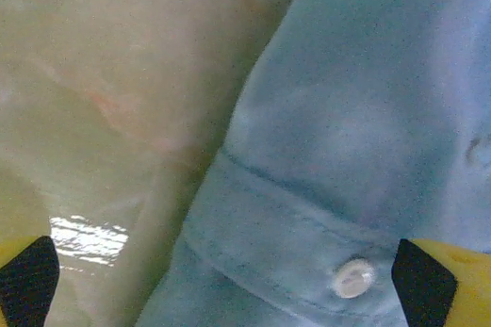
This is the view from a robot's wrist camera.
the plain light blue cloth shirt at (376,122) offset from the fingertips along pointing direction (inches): 1
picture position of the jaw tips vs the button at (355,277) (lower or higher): higher
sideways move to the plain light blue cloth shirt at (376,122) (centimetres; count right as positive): 5
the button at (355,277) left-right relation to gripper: right
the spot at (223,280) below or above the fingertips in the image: below
